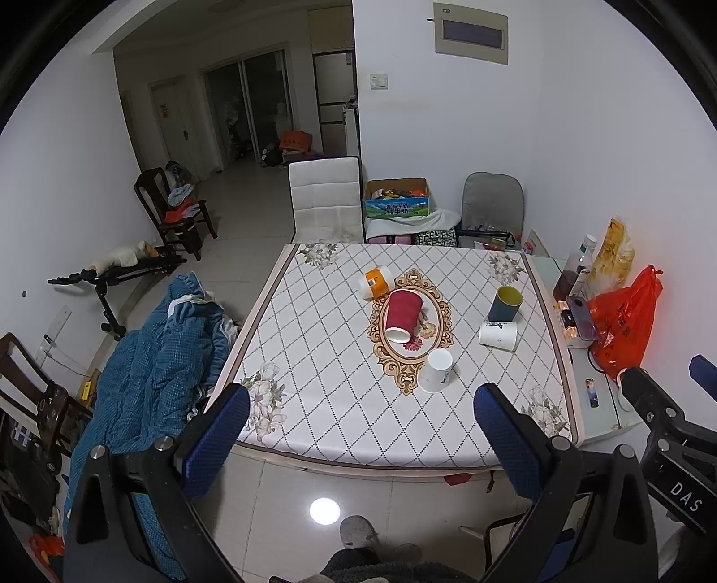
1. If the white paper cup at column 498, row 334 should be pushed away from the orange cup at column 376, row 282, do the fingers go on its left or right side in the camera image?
Left.
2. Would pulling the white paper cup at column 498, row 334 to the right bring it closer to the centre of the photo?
No.
